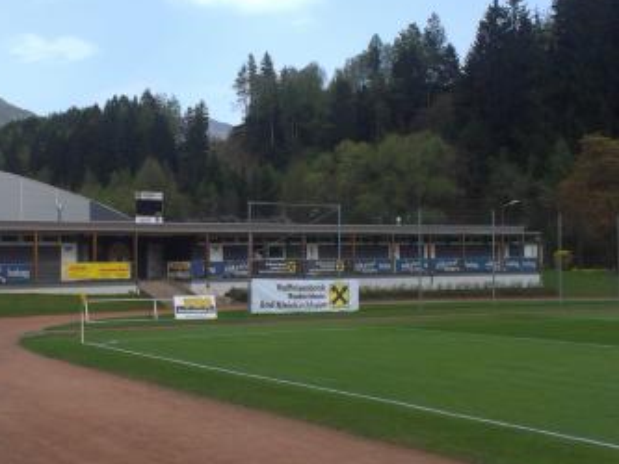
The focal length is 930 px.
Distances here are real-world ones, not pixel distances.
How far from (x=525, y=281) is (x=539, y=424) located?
56049 mm

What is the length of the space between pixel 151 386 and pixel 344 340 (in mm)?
11142

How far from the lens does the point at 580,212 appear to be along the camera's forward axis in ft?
262

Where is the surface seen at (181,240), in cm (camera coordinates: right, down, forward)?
(-840, 55, 6079)

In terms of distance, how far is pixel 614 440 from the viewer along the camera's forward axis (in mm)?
13550

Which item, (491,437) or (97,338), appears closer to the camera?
(491,437)

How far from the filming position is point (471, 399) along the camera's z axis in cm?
1726

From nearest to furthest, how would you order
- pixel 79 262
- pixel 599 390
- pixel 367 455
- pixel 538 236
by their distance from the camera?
pixel 367 455 → pixel 599 390 → pixel 79 262 → pixel 538 236

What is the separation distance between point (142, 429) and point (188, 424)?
0.89 metres

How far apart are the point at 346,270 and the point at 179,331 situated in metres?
28.7

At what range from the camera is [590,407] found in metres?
16.5

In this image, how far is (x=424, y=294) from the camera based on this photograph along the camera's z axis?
2337 inches

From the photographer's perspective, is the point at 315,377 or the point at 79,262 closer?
the point at 315,377

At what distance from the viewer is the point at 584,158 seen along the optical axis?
82489mm

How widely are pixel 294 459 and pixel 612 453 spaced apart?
13.5 feet

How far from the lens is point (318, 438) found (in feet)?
45.4

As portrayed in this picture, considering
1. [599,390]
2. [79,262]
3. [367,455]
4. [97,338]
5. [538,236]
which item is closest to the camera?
[367,455]

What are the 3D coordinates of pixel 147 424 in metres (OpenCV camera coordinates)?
(-2.60, 3.10, 14.84)

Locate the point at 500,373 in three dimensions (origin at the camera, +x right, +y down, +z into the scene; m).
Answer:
(4.22, 3.16, 21.27)

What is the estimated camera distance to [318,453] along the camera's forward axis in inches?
503

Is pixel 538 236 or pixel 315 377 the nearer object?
pixel 315 377

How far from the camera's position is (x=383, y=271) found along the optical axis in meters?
63.5

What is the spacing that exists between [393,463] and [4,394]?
29.5 feet
